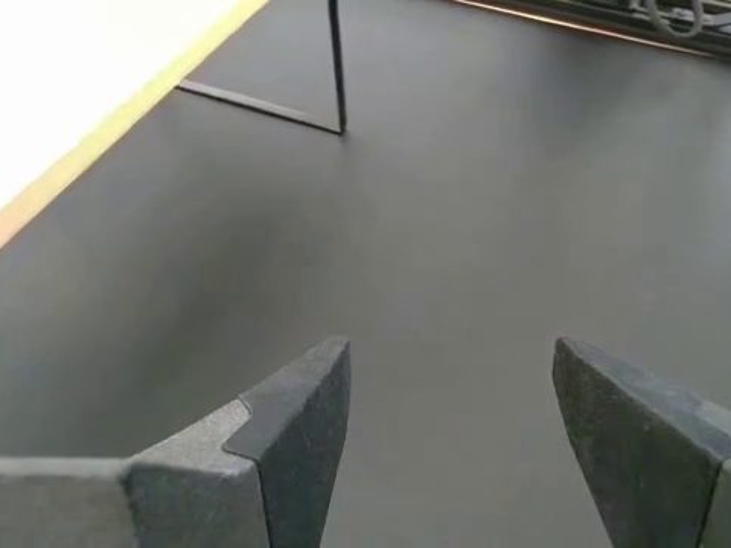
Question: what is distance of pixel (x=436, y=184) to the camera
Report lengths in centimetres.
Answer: 36.6 centimetres

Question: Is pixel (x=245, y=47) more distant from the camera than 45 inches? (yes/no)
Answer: no

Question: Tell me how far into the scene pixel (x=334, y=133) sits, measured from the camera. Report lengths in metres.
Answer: 0.403 metres

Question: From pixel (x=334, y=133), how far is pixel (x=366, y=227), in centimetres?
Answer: 10.2 centimetres

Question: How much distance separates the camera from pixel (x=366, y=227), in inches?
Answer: 13.7 inches

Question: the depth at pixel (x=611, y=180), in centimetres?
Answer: 35.9 centimetres

